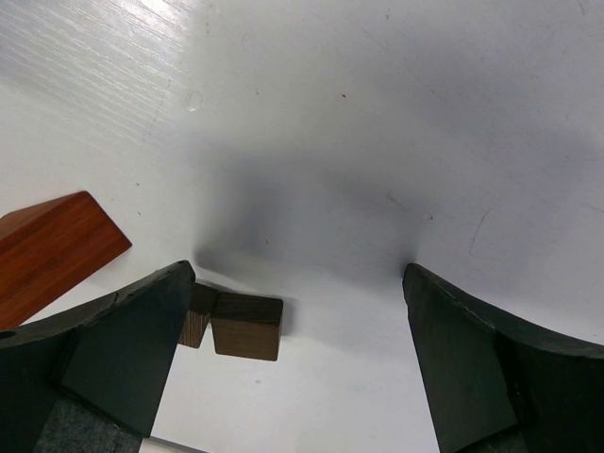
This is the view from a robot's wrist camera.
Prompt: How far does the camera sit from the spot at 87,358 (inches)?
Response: 3.2 inches

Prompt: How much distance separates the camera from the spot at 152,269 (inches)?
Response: 6.4 inches

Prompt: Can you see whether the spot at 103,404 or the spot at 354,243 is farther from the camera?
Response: the spot at 354,243

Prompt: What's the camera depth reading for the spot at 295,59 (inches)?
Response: 4.0 inches

